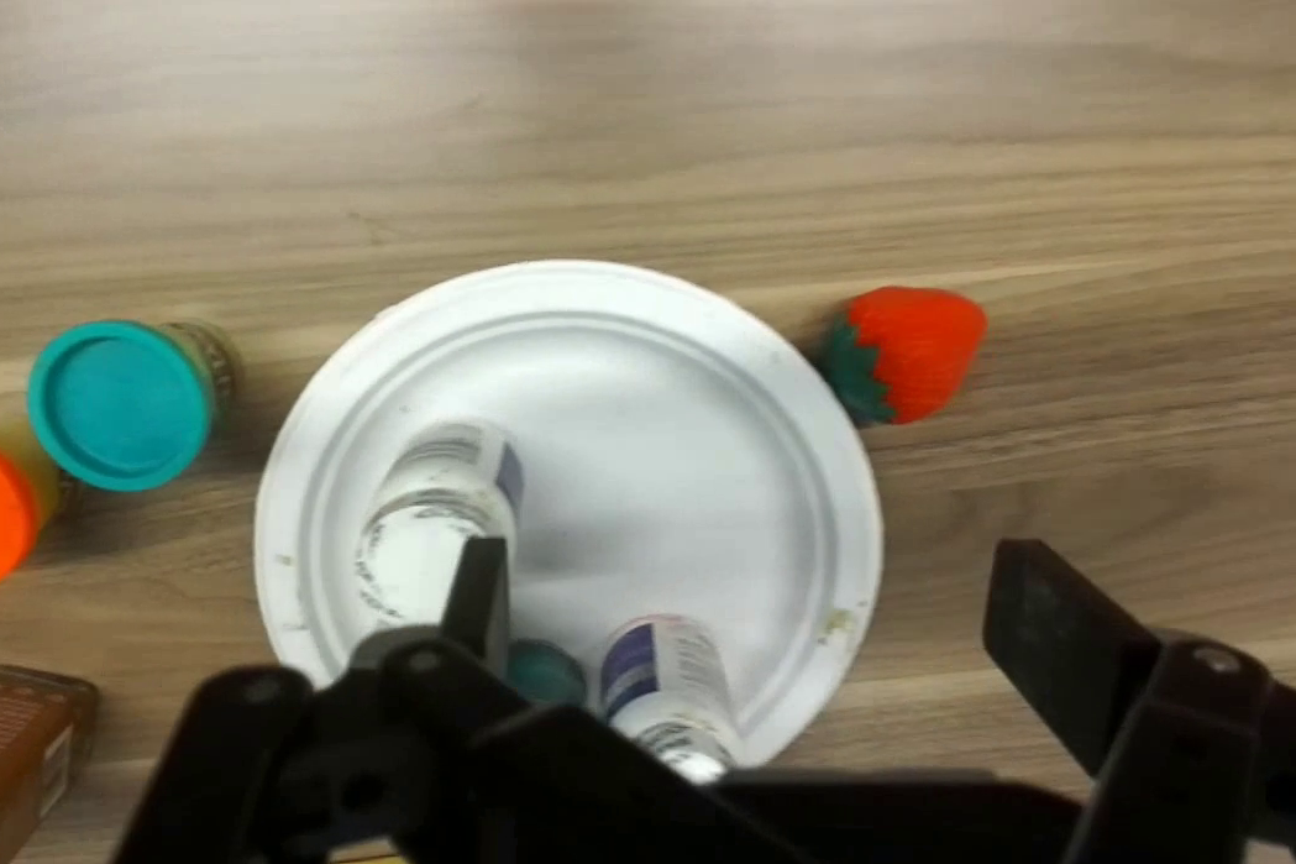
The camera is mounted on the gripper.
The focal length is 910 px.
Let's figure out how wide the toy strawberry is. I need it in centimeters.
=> The span of the toy strawberry from edge to edge is 4.6 cm.
